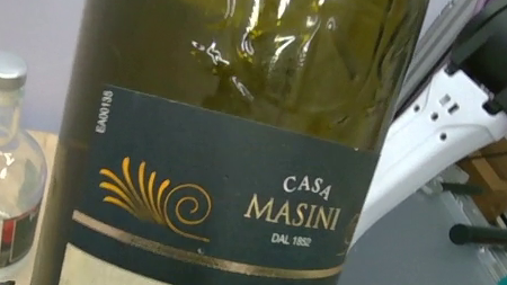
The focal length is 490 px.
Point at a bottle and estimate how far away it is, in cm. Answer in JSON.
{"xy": [247, 36], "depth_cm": 8.6}
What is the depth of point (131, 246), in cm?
9.4
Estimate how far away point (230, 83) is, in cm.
8.7
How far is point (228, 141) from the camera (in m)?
0.09
